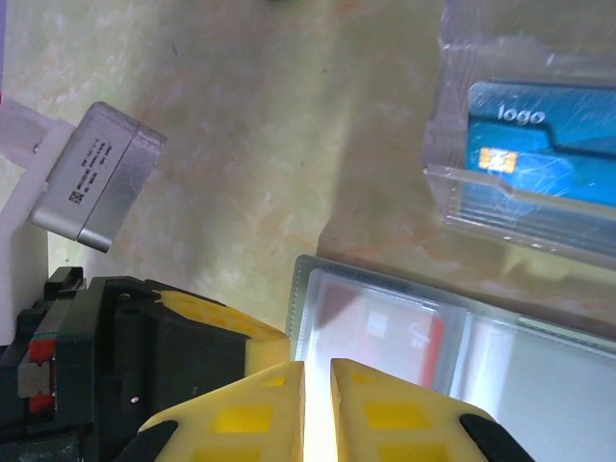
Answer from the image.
fingertips to the blue card at (549, 144): Right 67 mm, up 50 mm, forward 38 mm.
the red card at (385, 332) left-right relation to gripper: Right.
remaining fingertip advance to the red card at (385, 332): 58 mm.
